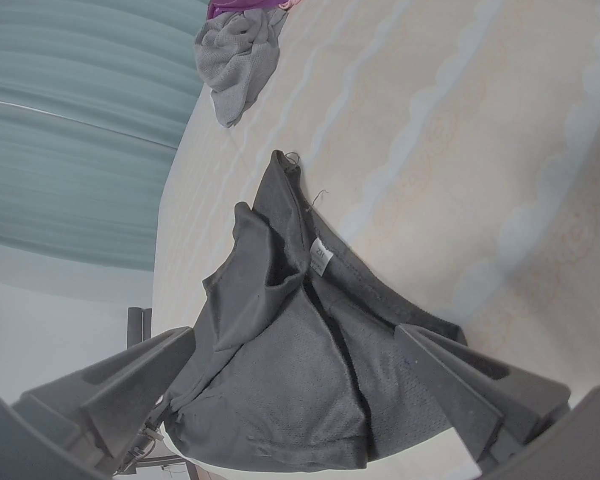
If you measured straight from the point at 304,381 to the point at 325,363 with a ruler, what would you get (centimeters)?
2.4
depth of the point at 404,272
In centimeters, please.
10.8
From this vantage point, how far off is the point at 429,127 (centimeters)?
10.2
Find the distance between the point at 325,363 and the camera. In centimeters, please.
12.5
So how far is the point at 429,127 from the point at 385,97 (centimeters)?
4.3
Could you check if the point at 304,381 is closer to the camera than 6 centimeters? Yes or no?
no
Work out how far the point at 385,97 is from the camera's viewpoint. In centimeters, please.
12.4
